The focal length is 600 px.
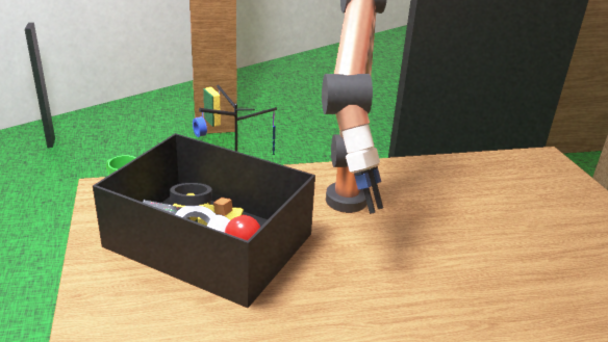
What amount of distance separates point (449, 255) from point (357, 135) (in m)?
0.407

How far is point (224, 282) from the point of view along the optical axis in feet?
4.034

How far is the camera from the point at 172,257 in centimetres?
127.2

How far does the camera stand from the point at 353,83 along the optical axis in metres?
1.219

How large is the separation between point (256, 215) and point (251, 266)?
335 mm

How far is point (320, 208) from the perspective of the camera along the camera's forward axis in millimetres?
1568

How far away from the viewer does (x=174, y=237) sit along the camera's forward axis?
1.240 meters

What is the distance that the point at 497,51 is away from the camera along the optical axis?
235.3cm

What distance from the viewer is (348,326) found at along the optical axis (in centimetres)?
120.5

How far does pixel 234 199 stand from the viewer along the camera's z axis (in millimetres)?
1525

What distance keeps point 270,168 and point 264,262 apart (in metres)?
0.266

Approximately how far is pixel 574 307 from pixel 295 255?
23.86 inches

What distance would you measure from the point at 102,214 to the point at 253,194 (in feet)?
1.210

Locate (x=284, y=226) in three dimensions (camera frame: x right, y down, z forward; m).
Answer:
(-0.042, 0.120, 1.294)

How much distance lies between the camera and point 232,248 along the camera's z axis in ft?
3.851

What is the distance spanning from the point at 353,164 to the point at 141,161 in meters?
0.527

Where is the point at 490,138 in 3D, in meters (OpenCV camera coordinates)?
(0.780, -0.134, 2.559)

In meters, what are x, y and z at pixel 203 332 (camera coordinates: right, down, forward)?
(-0.198, 0.318, 1.168)
